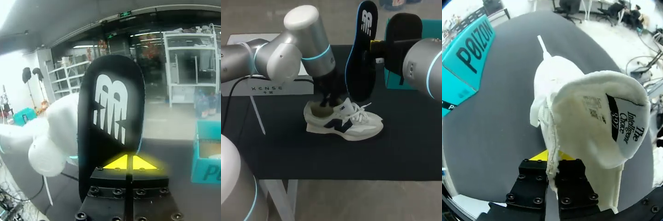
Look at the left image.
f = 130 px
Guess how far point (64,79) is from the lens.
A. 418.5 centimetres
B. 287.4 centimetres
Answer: A
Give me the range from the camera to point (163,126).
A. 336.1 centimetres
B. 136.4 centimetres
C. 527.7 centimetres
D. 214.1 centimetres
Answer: D
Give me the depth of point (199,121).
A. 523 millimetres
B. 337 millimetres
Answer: A
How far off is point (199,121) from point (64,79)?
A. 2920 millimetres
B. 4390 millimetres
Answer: B
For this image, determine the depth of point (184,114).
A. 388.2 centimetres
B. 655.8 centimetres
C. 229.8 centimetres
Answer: C
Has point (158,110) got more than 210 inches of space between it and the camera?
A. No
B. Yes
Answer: A
